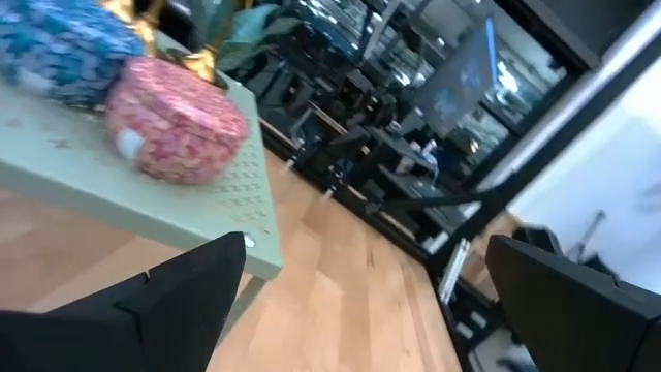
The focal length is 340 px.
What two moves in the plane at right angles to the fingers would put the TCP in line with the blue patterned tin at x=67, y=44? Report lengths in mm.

left 123 mm / up 65 mm

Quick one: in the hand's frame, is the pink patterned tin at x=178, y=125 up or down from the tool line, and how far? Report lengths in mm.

up 32 mm

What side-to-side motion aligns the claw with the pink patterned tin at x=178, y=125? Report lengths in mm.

left 78 mm

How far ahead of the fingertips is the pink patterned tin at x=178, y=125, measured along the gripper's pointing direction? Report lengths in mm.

roughly 48 mm

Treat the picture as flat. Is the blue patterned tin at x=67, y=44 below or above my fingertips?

above

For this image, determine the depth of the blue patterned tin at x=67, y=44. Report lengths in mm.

roughly 140 mm

